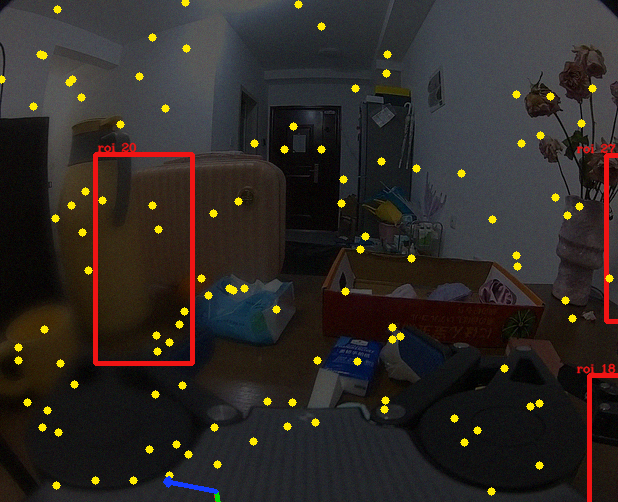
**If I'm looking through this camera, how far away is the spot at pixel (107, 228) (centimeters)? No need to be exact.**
Roughly 31 cm

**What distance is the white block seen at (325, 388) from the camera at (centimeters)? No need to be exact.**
Roughly 24 cm

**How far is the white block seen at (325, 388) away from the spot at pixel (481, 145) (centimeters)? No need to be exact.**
Roughly 158 cm

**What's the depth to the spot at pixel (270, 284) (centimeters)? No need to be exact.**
Roughly 41 cm

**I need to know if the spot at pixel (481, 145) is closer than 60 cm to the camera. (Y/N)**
N

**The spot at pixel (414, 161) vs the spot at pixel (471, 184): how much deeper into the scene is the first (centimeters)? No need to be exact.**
Roughly 123 cm

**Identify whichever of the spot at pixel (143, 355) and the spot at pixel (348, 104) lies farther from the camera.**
The spot at pixel (348, 104)

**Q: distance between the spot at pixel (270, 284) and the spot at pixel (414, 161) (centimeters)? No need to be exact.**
Roughly 274 cm

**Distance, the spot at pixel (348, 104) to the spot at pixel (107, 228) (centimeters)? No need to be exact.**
Roughly 460 cm

